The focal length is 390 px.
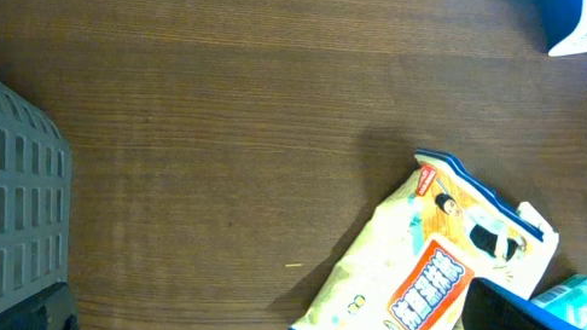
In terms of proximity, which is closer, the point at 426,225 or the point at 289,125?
the point at 426,225

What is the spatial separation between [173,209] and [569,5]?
425 millimetres

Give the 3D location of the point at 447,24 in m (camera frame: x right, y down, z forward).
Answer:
(0.159, -0.145, 0.413)

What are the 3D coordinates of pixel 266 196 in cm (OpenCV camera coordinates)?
(-2.7, 3.0, 37.9)

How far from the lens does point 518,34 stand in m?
0.420

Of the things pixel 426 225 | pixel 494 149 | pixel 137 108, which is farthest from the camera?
pixel 494 149

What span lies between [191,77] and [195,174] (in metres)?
0.096

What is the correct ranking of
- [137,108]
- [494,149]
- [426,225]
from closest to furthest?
[426,225] < [137,108] < [494,149]

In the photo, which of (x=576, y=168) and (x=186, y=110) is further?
(x=576, y=168)

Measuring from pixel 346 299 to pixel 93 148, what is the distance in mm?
275

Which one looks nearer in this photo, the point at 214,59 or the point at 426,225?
the point at 426,225

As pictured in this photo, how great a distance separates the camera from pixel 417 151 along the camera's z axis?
1.247 ft

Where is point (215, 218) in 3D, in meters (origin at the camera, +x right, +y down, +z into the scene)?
(-0.075, 0.051, 0.373)

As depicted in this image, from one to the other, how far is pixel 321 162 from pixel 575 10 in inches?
10.67

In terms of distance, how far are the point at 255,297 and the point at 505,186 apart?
272 mm

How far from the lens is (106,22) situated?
378 millimetres

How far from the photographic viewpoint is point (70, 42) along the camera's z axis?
14.68 inches

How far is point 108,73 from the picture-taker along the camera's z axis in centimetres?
37.4

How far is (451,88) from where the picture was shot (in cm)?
40.8

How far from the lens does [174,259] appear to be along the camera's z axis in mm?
365

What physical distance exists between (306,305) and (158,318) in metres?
0.139

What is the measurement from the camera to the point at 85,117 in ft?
1.208

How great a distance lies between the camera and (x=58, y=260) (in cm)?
33.2
